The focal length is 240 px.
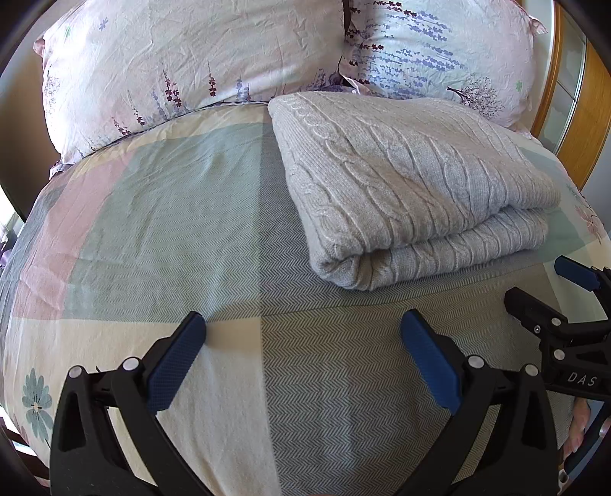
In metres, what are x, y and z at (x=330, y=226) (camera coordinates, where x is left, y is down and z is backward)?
(-0.011, -0.010, -0.099)

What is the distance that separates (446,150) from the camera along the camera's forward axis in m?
0.11

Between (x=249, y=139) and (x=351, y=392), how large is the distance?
0.708 ft

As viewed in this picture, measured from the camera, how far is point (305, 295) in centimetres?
10.9

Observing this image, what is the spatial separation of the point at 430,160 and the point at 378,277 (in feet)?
0.24

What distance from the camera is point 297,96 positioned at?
0.517ft

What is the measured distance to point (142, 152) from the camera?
207 mm

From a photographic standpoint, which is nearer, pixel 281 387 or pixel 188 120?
pixel 281 387

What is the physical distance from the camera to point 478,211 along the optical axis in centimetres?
11.6

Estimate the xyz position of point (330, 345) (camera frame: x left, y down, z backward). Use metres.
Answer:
(-0.012, 0.041, -0.095)

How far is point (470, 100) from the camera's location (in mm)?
272

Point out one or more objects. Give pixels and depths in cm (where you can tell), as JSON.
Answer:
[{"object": "folded grey cable-knit sweater", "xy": [412, 183]}, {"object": "patchwork-print bed", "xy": [153, 229], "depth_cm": 13.3}]

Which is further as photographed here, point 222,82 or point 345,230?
point 222,82

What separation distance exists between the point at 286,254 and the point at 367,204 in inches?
1.92

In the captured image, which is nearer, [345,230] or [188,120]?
[345,230]

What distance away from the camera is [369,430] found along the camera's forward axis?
0.236ft

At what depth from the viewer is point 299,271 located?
0.384ft

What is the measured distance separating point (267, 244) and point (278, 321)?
0.04 m
